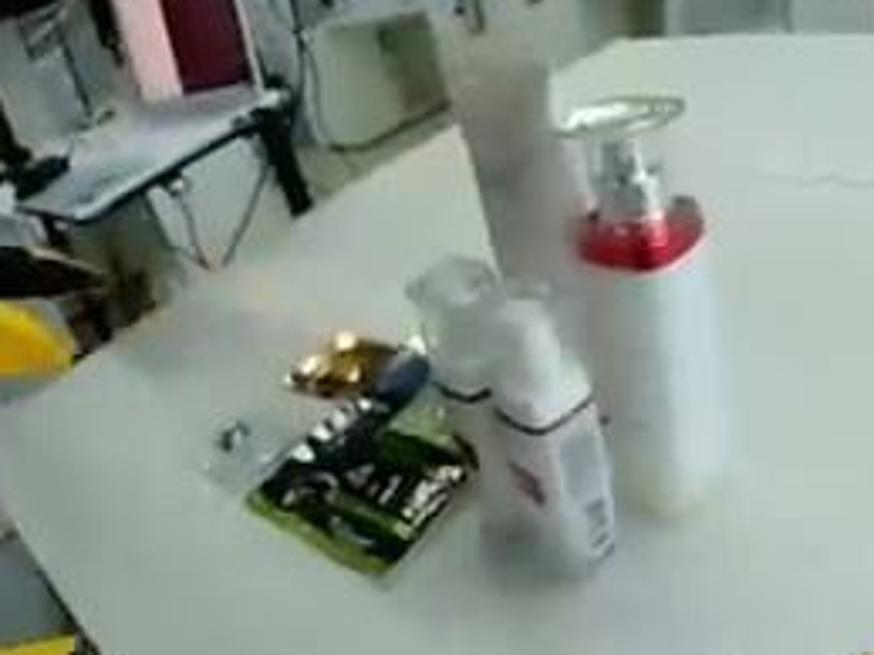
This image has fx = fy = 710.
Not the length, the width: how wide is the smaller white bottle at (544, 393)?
Roughly 1.3 inches
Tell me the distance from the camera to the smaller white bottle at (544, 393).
Roughly 8.9 inches
